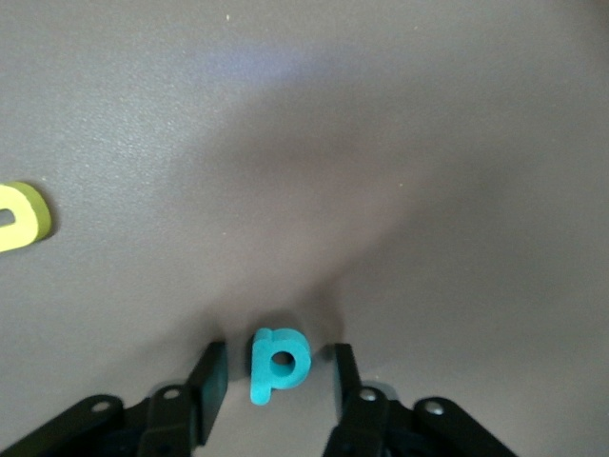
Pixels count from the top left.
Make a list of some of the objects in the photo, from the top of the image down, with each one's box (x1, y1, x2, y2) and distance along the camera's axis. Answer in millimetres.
yellow foam letter: [0, 182, 51, 252]; 130 mm
blue letter p: [250, 328, 311, 406]; 149 mm

